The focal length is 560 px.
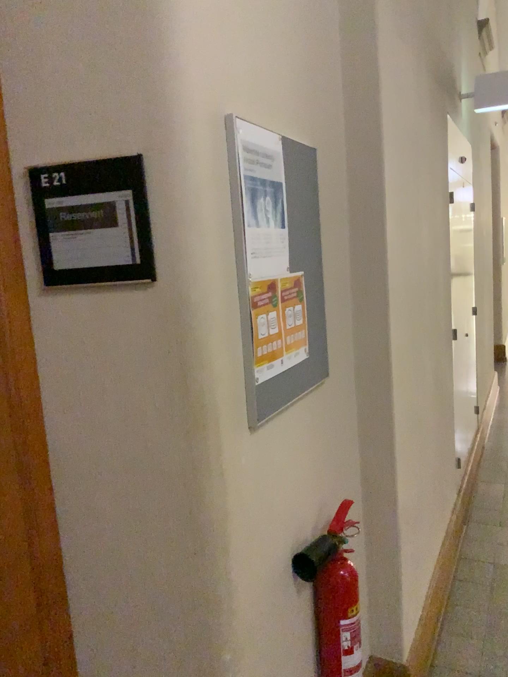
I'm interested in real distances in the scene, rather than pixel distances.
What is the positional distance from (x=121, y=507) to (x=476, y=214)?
3.20m

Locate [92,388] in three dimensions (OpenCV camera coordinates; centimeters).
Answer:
(-29, 11, 102)

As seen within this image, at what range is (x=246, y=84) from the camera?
1127mm

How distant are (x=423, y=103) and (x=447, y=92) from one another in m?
0.63

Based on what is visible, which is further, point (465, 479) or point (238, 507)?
point (465, 479)

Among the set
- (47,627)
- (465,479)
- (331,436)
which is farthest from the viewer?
(465,479)

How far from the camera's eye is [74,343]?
40.0 inches

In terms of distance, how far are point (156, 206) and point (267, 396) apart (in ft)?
1.50

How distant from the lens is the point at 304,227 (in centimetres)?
136

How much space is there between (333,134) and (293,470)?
3.11 ft

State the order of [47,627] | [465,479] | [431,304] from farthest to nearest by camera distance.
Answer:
[465,479], [431,304], [47,627]

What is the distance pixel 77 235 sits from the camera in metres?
0.97

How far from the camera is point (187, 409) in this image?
0.98 meters

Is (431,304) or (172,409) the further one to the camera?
(431,304)

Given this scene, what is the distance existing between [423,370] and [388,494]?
558 mm

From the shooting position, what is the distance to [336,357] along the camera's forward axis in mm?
1627

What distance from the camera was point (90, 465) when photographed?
1.04m

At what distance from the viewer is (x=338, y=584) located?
4.43 ft

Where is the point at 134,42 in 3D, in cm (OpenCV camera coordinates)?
(-19, -47, 92)

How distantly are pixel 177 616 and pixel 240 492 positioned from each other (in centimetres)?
26

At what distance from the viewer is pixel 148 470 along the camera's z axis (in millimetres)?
1022

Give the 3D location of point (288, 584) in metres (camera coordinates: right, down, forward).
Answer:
(0.08, 0.60, 1.33)

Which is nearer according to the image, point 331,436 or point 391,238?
point 331,436
